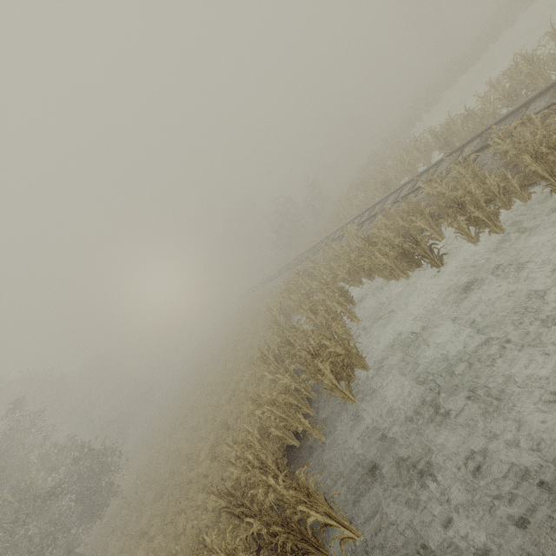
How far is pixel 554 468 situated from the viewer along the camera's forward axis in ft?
12.5

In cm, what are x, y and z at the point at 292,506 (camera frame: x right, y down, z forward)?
(30, 477, 579)

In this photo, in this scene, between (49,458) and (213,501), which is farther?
(49,458)

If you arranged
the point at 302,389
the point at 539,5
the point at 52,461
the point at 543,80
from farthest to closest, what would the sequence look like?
the point at 539,5
the point at 52,461
the point at 543,80
the point at 302,389

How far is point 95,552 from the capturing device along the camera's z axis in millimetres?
17141

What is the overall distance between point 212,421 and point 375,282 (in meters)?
12.5

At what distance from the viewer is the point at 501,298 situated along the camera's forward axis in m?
6.39

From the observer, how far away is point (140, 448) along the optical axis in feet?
112

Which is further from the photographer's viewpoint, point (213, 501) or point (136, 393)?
point (136, 393)

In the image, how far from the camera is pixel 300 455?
325 inches

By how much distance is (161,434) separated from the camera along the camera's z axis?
27.6m

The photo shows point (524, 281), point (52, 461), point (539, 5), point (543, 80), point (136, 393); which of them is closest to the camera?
point (524, 281)

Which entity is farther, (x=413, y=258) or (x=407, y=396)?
(x=413, y=258)

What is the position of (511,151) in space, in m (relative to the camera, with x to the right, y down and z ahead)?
(6.41, -3.48, 7.64)

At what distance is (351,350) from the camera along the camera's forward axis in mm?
8078

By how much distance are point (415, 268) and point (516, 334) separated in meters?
4.81

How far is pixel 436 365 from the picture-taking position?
258 inches

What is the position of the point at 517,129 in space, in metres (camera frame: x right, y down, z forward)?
(6.24, -3.86, 7.24)

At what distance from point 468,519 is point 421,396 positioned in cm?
237
